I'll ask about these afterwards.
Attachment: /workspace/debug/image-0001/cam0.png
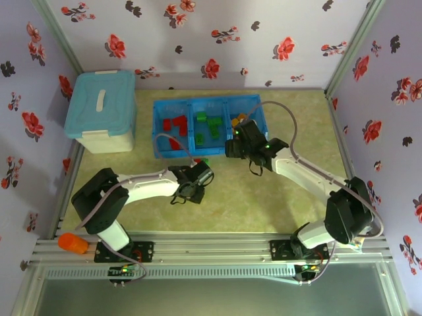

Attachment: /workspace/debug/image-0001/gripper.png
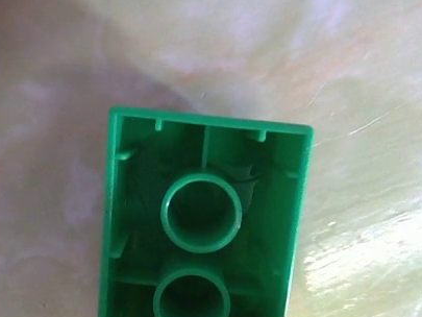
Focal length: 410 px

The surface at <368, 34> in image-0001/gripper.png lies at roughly 0.091 metres from the camera.
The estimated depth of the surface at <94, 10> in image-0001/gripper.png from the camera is 0.086 metres.
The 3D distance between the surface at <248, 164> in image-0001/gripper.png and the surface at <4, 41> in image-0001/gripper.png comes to 0.058 metres.
